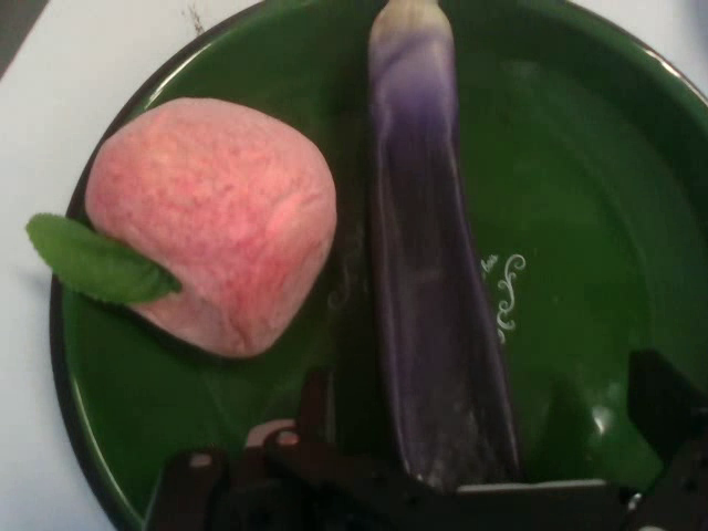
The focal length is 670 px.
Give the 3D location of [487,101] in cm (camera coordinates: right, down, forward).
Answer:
(5.0, -6.1, 25.1)

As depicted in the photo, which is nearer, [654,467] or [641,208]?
[654,467]

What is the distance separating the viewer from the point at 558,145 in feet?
0.807

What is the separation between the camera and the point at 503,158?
247 millimetres

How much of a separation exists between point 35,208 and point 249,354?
0.106 m

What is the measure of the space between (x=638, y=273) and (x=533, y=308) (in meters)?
0.037

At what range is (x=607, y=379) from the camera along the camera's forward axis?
8.61 inches

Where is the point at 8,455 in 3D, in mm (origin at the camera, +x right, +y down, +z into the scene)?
(-110, 60, 214)

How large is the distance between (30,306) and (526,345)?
0.554 feet

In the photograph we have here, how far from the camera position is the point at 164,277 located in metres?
0.190

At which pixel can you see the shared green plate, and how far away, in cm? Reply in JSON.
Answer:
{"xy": [575, 199], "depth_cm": 24.0}

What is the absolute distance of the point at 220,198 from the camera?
17.3cm

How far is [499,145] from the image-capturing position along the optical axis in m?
0.248

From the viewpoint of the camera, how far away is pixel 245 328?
18.3 cm

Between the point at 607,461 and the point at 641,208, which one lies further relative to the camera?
the point at 641,208

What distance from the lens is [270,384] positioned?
0.220 m

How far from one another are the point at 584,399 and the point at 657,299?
43 millimetres

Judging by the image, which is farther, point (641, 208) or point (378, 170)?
point (641, 208)
